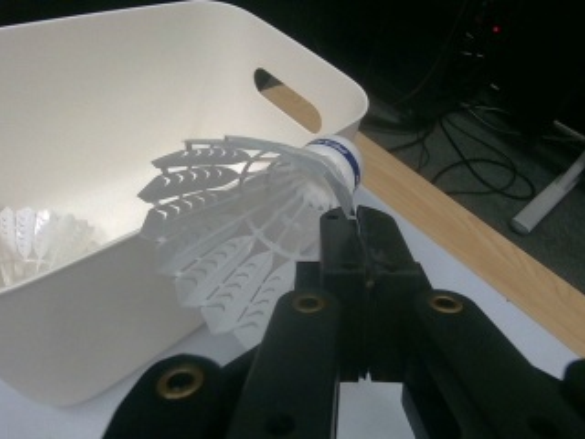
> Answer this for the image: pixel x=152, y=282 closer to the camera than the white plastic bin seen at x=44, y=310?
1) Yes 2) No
2
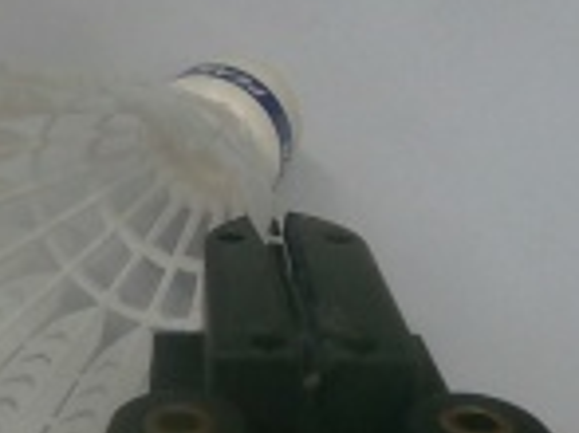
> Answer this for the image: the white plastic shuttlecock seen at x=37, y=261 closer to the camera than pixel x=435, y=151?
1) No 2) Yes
2
